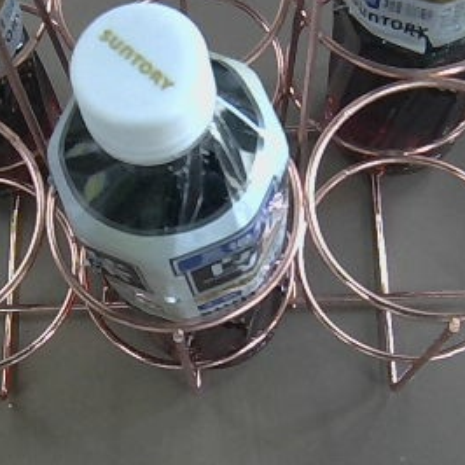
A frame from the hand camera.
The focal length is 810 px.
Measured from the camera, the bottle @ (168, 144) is 17.7 cm away.
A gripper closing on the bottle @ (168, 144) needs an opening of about 5.9 cm.
